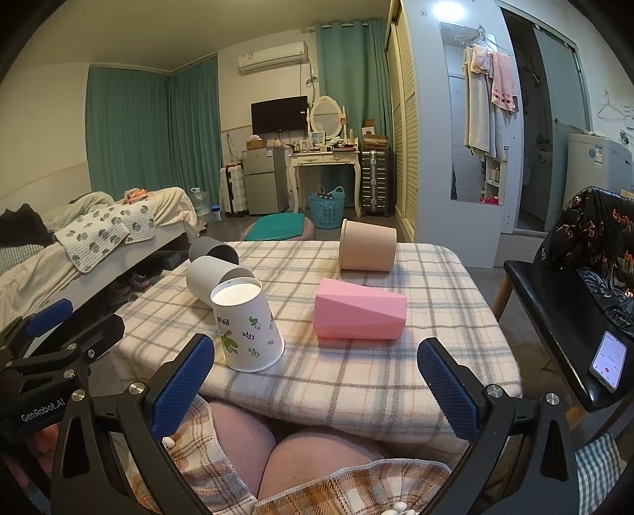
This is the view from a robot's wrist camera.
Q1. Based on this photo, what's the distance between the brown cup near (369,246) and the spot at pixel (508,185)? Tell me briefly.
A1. I'd say 1.442 m.

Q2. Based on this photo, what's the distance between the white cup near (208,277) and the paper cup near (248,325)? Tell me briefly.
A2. I'd say 0.126 m.

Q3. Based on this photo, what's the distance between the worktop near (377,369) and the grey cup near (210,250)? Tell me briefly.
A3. I'd say 0.312 m.

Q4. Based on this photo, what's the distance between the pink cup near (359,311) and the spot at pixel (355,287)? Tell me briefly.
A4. I'd say 0.031 m.

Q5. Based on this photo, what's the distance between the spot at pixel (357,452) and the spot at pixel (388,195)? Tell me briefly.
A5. I'd say 2.538 m.

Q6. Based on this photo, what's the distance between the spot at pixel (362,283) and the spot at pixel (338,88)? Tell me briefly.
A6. I'd say 2.880 m.

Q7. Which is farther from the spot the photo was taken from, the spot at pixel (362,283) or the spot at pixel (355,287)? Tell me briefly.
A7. The farther one is the spot at pixel (362,283).

